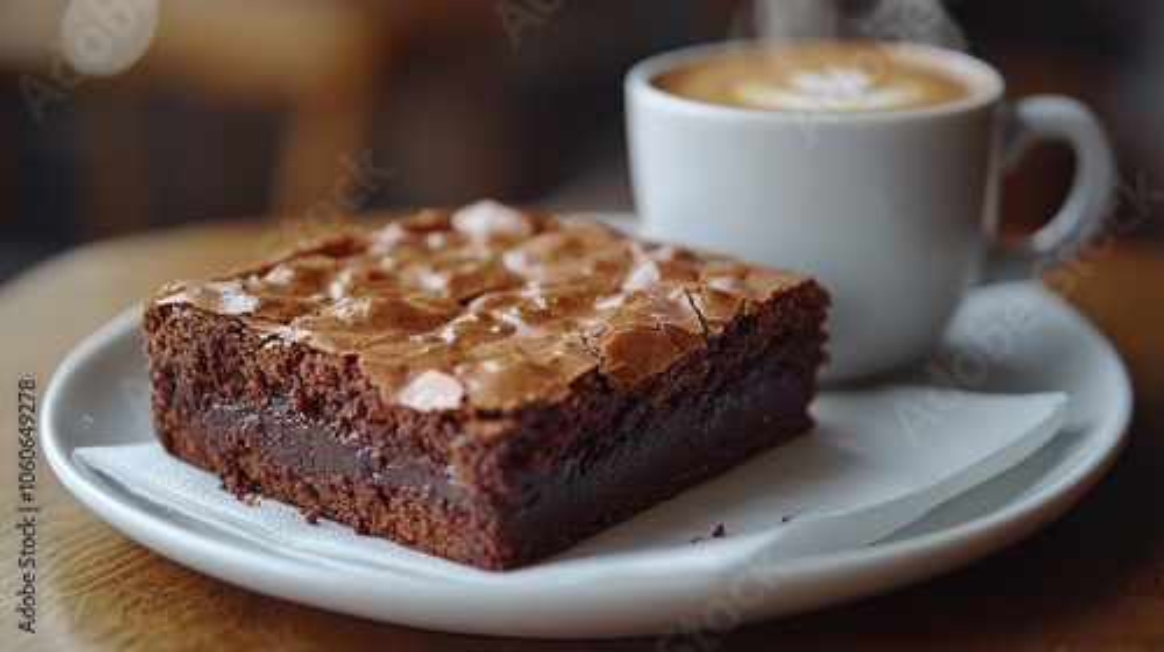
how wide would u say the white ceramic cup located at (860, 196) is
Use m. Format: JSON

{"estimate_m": 0.100}

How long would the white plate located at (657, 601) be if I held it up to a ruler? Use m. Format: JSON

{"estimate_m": 0.177}

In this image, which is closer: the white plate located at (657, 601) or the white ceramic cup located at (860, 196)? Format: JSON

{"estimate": "white plate"}

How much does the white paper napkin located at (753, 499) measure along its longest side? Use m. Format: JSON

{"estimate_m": 0.183}

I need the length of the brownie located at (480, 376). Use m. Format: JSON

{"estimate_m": 0.122}

